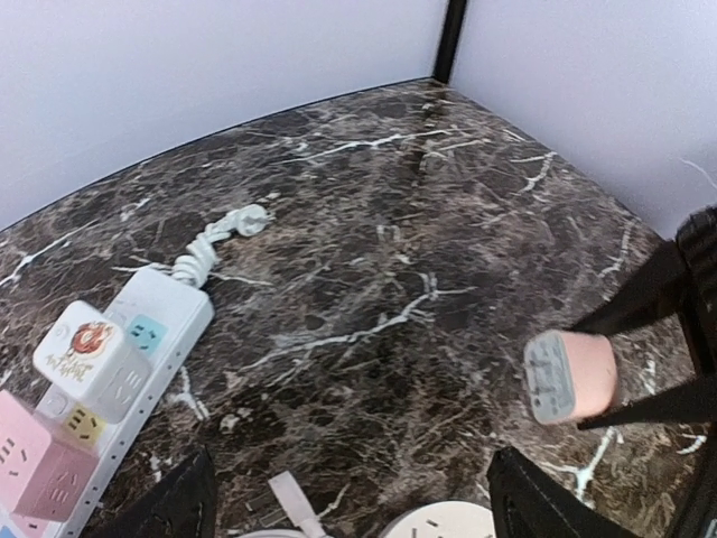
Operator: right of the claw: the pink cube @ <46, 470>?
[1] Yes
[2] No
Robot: 2
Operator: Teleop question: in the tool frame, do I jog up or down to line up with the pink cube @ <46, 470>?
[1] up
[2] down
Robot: 2
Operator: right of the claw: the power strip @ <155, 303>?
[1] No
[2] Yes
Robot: 1
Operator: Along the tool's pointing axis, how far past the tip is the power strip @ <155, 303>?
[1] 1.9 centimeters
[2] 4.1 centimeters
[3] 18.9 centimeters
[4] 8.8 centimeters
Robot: 3
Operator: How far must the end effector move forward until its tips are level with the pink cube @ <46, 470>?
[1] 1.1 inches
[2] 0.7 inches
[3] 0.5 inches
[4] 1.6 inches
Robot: 1
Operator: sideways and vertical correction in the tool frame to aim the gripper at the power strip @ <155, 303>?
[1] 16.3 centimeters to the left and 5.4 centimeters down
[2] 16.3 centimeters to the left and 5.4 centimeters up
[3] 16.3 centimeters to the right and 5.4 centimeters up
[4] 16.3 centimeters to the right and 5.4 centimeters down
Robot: 1
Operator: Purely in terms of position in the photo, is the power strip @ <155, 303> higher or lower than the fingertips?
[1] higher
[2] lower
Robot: 1
